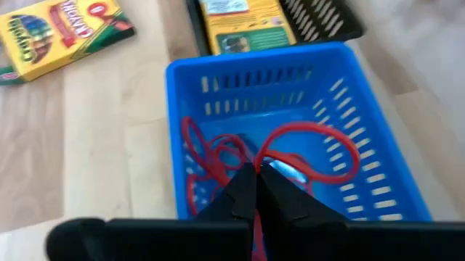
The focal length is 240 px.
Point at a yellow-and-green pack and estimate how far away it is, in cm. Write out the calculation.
Location: (248, 26)
Edge pixels: (205, 27), (286, 21)
Apparent size = √((286 - 205)² + (27 - 21)²) = 81 px
Real size ≈ 7.2 cm
Depth = focal length × real size / apparent size = 240 × 7.2 / 81 = 21.3 cm
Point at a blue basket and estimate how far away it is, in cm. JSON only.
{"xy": [244, 93], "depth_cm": 16.4}
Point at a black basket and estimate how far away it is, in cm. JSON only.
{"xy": [323, 21], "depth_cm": 18.4}
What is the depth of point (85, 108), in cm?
18.5
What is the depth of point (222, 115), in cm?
17.9
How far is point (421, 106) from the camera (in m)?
0.198
